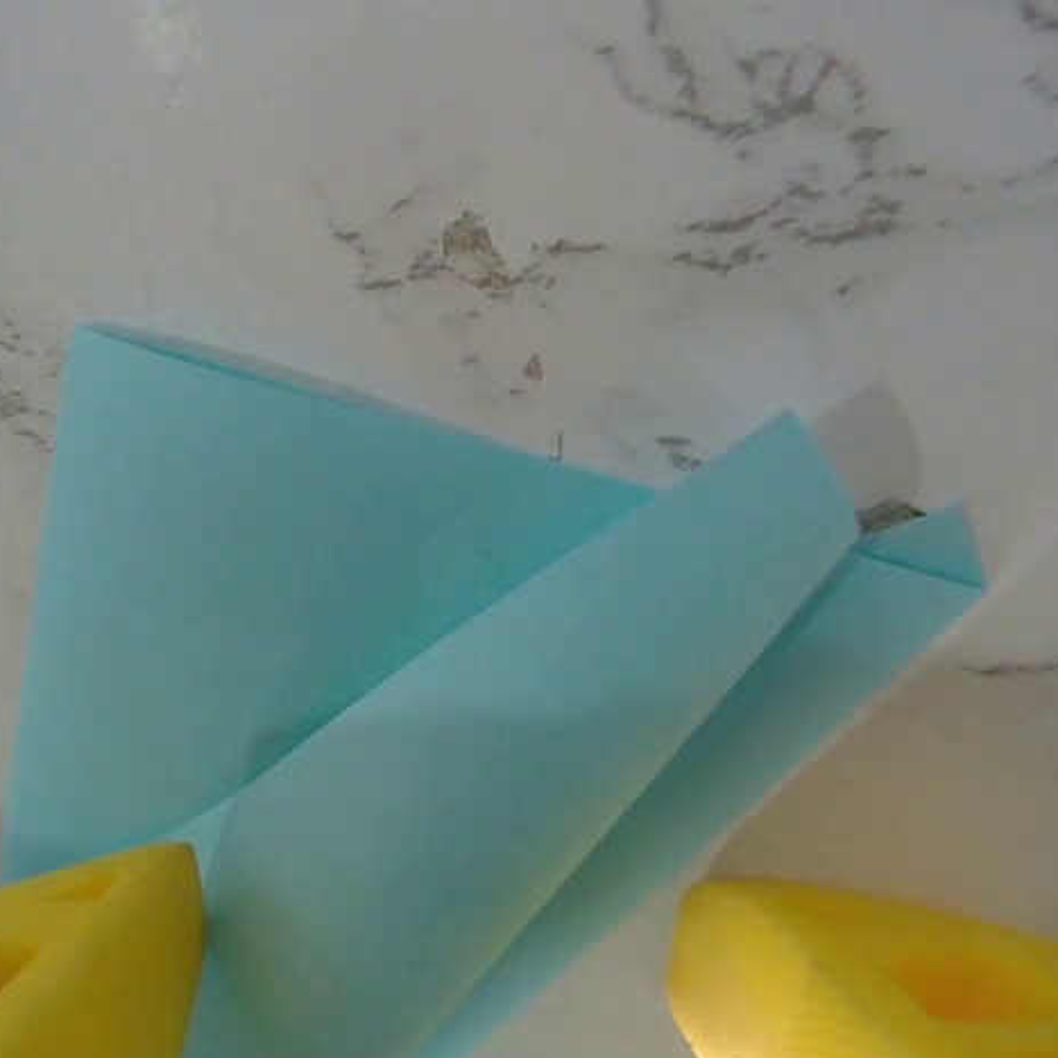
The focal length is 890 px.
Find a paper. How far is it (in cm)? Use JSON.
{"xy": [447, 685], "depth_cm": 7.9}
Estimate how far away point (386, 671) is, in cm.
8.8
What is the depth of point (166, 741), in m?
0.098
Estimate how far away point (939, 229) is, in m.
0.071
